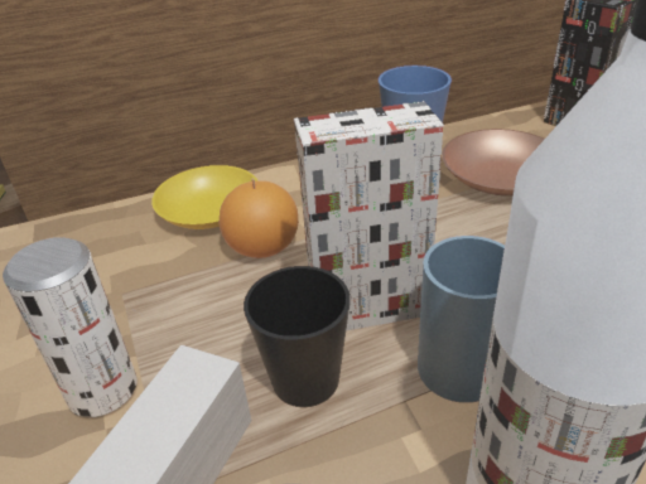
Can you measure the spot at pixel [211, 170] to the spot at pixel [522, 149] in centimeters?
Answer: approximately 36.8 centimeters
Is the spot at pixel [606, 27] nearer than 40 centimeters to the camera or not?
Answer: no
For this image, determine the depth of the bowl at [197, 195]. [centimeters]
Answer: approximately 67.5 centimeters
From where the camera sits, does the box at [588, 43] lie nearer than the cup at [294, 314]?
Answer: no
